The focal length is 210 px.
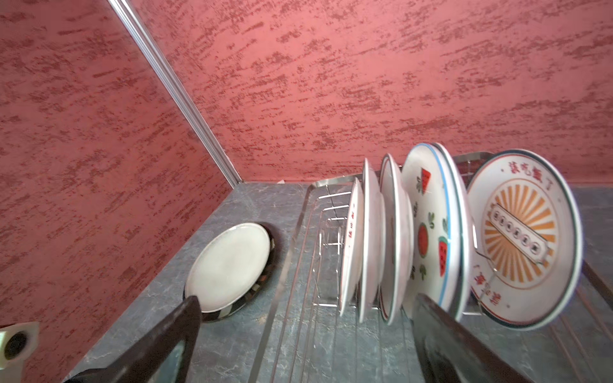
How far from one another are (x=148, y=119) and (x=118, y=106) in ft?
0.23

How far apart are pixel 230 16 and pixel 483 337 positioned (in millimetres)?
660

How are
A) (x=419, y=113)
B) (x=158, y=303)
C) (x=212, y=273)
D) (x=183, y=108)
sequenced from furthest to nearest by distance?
(x=183, y=108)
(x=158, y=303)
(x=212, y=273)
(x=419, y=113)

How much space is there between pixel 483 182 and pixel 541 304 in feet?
0.48

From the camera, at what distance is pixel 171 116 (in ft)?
2.21

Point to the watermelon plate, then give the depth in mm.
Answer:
(428, 232), 257 mm

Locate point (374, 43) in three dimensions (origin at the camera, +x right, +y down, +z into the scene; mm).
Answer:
(124, -230, 371)

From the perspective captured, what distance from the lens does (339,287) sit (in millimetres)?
377

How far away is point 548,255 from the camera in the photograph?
199 millimetres

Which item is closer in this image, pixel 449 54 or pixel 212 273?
pixel 449 54

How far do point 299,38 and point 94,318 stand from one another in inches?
30.56

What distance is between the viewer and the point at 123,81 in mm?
573

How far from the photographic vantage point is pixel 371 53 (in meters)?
0.38

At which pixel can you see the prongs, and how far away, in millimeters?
[331, 244], 449 millimeters

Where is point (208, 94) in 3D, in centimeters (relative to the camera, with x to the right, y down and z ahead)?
(-27.9, -25.4, 64.0)

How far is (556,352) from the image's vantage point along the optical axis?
0.768ft

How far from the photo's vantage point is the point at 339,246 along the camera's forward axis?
0.44 m

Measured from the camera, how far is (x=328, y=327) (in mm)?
337

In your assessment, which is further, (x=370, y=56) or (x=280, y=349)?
(x=370, y=56)
